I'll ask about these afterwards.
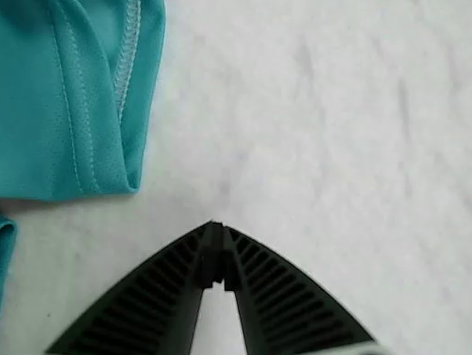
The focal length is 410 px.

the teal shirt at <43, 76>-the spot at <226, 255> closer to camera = the spot at <226, 255>
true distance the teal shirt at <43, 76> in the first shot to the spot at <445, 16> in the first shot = 14.4 cm
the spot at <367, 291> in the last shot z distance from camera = 14.0 cm
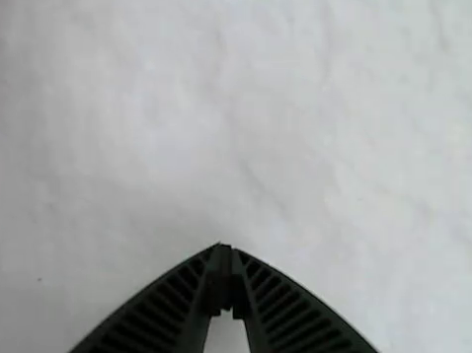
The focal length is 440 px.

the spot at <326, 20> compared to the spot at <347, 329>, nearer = the spot at <347, 329>
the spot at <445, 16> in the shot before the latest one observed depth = 14.9 cm
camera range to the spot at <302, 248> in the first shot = 14.4 cm
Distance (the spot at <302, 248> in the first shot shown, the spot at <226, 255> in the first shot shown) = 4.0 cm
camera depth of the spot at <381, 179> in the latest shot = 11.9 cm
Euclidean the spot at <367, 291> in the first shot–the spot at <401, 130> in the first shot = 5.7 cm
